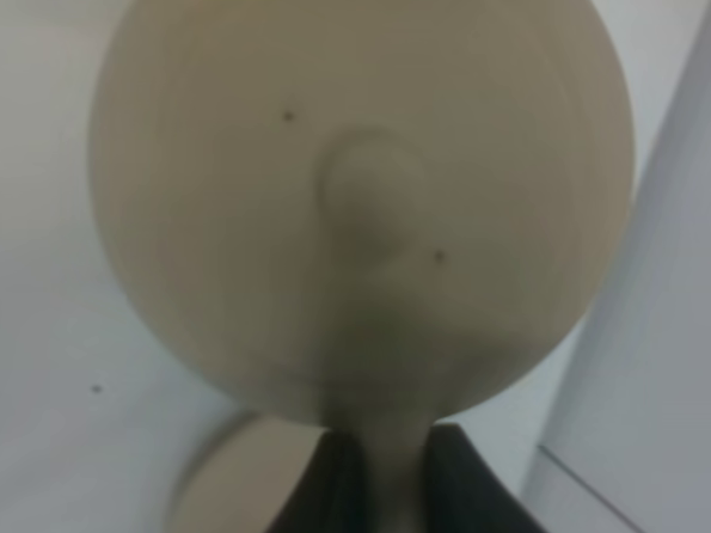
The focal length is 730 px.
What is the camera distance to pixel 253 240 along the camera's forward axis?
4.82 inches

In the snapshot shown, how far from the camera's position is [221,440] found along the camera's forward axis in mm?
291

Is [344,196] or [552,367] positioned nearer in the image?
[344,196]

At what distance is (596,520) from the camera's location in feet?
1.599

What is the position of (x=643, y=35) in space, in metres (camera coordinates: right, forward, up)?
(0.132, 0.338, 0.106)

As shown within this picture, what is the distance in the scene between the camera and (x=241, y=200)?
12.1 centimetres

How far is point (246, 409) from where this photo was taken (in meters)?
0.293

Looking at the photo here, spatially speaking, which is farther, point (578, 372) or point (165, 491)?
point (578, 372)

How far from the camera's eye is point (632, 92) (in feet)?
1.161

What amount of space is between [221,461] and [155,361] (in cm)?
6.4

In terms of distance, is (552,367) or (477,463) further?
(552,367)

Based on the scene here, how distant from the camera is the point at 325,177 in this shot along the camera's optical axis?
0.399 feet

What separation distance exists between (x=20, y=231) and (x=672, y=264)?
380mm

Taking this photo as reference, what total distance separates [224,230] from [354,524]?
54 mm

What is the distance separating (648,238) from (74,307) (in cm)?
35.2

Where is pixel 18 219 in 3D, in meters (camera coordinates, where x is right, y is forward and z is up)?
(-0.092, 0.202, 0.013)

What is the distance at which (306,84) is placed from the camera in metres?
0.118
